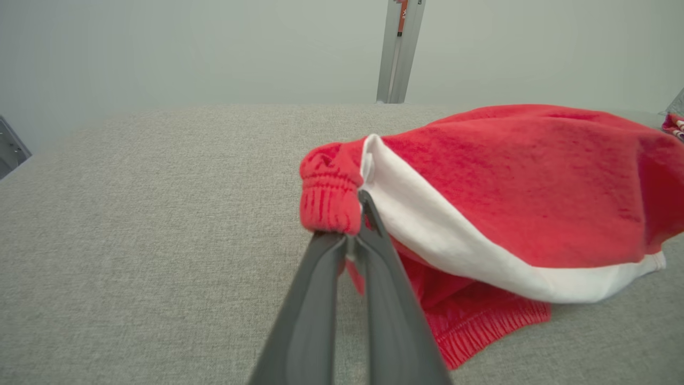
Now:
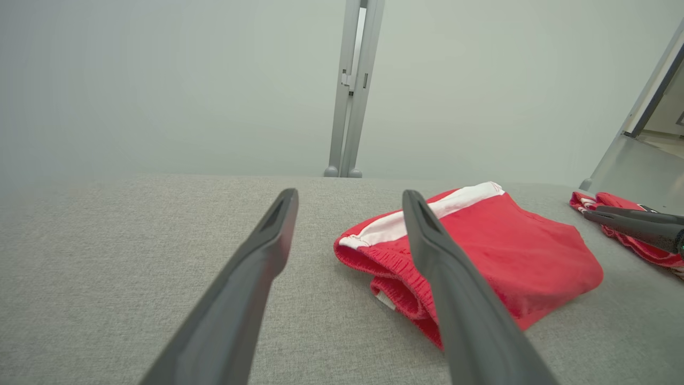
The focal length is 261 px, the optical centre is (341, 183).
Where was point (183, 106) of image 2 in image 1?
[225, 39]
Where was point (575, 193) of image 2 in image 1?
[670, 116]
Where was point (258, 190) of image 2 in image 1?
[324, 113]
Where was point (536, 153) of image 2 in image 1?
[609, 82]
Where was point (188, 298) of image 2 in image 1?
[285, 206]
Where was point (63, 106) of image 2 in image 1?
[107, 47]
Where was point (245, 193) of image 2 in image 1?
[312, 116]
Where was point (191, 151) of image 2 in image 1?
[236, 89]
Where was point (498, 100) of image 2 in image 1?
[573, 16]
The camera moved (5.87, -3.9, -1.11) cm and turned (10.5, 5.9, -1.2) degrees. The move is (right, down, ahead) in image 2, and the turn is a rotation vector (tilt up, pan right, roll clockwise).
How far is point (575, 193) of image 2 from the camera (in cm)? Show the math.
Same point in image 1: (670, 116)
Lens distortion: too large to triangulate
Estimated depth ≈ 45.4 cm
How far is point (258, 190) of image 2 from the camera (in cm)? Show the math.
Same point in image 1: (324, 113)
Lens distortion: small
With the camera's turn undone = (324, 113) rotated by (-10.5, -5.9, 1.2) degrees = (299, 161)
Shift in x = 299 − 258 = 41 px
Pixels from centre = 299 − 341 = -42 px
Depth = (focal length × move right − pixels from centre × move ahead) / shift = (261 × 5.87 − (-42) × (-1.11)) / 41 = (1532.07 − 46.62) / 41 = 1485.45 / 41 = 36.2 cm
